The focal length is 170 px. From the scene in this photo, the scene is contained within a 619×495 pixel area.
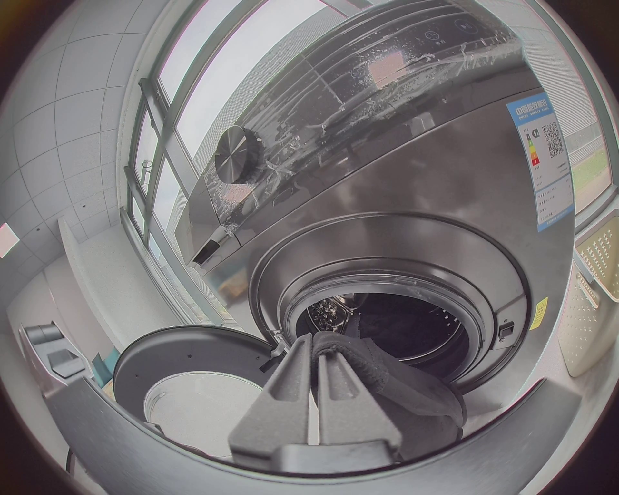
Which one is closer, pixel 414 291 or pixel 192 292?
pixel 414 291

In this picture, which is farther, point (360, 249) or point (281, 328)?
point (281, 328)

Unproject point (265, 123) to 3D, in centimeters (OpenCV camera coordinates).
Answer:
(-4.0, -11.3, 12.8)

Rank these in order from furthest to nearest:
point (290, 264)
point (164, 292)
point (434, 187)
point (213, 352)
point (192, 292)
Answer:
point (164, 292)
point (192, 292)
point (213, 352)
point (290, 264)
point (434, 187)

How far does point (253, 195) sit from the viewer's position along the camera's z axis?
16.1 centimetres

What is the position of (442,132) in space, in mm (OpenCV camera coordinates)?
(92, -79, 82)

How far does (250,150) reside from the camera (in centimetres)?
14.0

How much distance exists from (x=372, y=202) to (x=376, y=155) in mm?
36

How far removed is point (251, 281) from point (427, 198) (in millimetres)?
241

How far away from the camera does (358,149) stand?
4.33 inches

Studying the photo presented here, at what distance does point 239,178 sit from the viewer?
15.0cm

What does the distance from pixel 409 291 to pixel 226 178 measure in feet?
0.720

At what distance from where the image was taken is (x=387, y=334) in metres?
0.407

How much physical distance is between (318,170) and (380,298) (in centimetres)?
47.7

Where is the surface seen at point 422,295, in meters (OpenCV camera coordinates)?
(0.115, 0.049, 0.148)

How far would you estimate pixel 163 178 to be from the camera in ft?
4.470

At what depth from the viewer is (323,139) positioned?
0.112 m

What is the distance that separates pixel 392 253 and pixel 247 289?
224mm

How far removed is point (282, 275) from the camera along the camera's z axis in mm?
217

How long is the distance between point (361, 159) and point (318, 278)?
13.7cm

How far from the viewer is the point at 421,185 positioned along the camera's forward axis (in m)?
0.106

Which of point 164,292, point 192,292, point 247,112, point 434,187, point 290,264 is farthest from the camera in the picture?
point 164,292

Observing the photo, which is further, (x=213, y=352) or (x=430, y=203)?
(x=213, y=352)
